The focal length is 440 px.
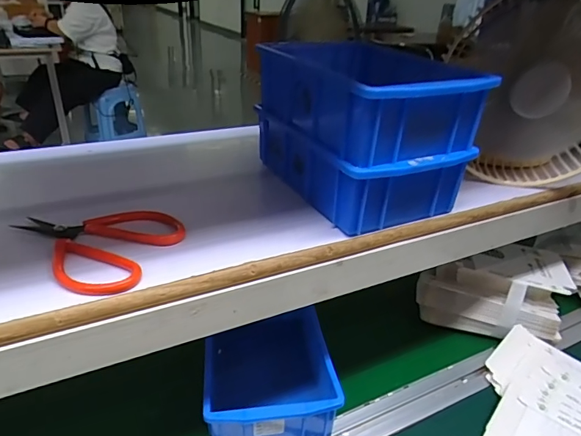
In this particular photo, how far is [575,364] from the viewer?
1.661 ft

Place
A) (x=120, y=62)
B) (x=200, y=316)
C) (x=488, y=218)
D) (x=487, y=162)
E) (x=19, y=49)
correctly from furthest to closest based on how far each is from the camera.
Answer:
(x=120, y=62)
(x=19, y=49)
(x=487, y=162)
(x=488, y=218)
(x=200, y=316)

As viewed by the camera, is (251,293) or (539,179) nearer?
(251,293)

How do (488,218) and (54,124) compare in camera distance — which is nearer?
(488,218)

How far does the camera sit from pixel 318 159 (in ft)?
1.236

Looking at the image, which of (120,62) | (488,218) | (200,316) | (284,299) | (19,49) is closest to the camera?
(200,316)

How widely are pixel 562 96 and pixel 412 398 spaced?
35.7cm

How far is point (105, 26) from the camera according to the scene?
2415mm

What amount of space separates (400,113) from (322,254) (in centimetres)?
12.3

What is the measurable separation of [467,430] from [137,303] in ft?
1.237

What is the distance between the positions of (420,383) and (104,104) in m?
2.601

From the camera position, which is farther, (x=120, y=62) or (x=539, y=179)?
(x=120, y=62)

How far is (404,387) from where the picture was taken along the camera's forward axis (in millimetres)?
518

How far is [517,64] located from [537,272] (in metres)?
0.283

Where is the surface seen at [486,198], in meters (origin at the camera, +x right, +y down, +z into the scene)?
(0.219, -0.022, 0.491)

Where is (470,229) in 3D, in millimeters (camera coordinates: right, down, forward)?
(180, 12, 438)

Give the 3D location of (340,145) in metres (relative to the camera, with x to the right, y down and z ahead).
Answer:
(0.039, -0.056, 0.341)

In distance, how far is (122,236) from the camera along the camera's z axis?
1.118 feet

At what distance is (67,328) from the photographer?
0.890 feet

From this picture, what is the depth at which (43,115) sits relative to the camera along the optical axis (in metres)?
2.375

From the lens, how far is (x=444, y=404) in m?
0.509

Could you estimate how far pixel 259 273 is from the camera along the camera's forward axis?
12.86 inches

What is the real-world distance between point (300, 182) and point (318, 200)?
0.035m
